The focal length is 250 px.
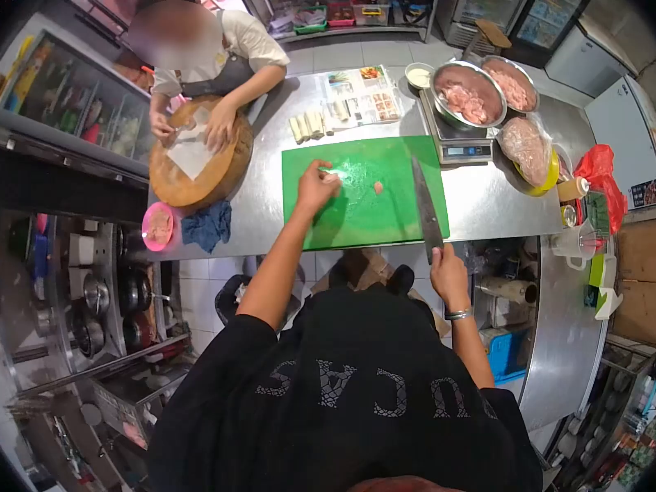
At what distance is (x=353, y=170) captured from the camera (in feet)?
2.143

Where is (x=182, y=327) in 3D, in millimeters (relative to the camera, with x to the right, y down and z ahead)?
(-1053, 590, 1545)

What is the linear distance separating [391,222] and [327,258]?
0.855m

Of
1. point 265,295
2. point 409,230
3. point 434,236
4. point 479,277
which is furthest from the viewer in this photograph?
point 479,277

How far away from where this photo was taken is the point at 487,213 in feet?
1.926

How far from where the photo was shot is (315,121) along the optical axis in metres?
0.668

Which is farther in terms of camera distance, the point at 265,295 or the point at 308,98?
the point at 308,98

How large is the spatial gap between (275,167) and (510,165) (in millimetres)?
695

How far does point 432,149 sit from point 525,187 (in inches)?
12.62

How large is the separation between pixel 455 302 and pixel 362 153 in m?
0.445

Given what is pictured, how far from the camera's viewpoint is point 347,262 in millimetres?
1419

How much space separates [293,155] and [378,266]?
0.921 meters

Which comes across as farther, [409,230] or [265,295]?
[409,230]

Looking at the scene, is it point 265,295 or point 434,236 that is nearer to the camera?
point 265,295

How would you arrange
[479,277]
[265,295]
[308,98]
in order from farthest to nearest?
[479,277] > [308,98] > [265,295]

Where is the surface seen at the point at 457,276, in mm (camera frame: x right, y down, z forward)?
(255, 60, 450)

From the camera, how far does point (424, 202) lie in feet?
1.695

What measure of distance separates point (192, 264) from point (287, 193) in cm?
128.0

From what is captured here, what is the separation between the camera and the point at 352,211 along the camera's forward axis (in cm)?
64.6

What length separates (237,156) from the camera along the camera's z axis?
641mm

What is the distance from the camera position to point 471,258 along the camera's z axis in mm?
1261

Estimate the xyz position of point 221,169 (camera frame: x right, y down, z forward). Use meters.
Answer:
(-0.291, -0.212, 0.628)

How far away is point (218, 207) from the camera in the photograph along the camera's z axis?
2.281ft
